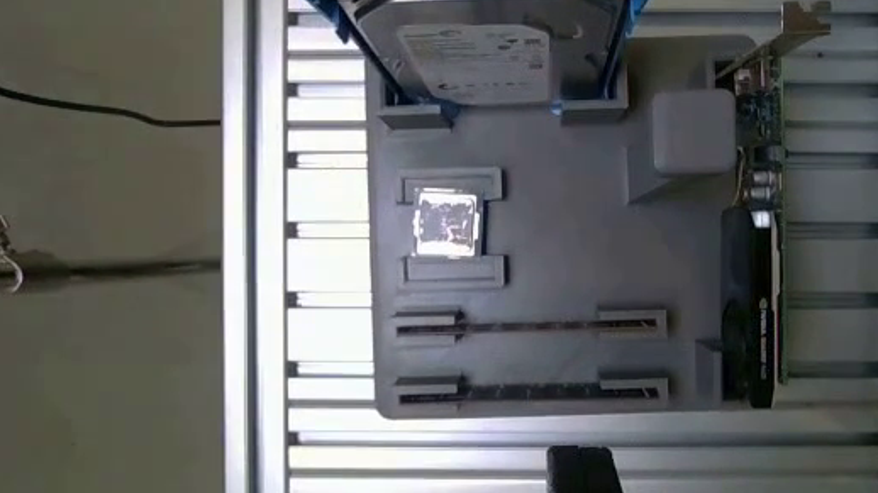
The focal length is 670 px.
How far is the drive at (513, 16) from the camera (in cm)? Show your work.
Physical size ≈ 11.1 cm
Endpoints: (328, 18), (636, 16)
Size in pixels = √((636 - 328)² + (18 - 16)²) = 308 px
Depth = focal length · physical size / size in pixels = 670 · 11.1 / 308 = 24.1 cm
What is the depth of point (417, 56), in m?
0.28
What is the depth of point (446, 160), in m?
0.36
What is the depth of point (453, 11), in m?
0.23
